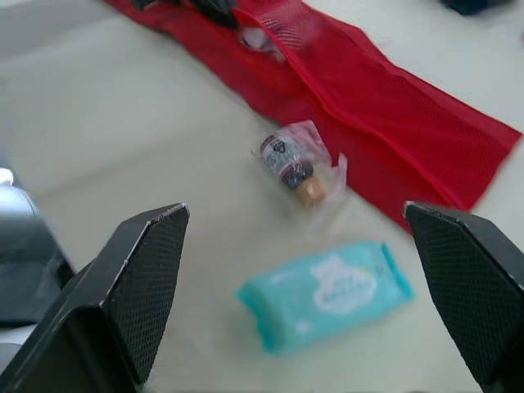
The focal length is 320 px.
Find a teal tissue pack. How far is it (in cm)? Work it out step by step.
Location: (321, 295)
Edges: (310, 255), (339, 331)
Size in pixels = √((339 − 310)² + (331 − 255)²) = 81 px
Physical size ≈ 4.7 cm
Distance from the camera = focal length × physical size / size in pixels = 320 × 4.7 / 81 = 18.6 cm
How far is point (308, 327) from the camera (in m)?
0.17
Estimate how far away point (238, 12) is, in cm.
32.1
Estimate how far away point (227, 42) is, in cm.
32.9
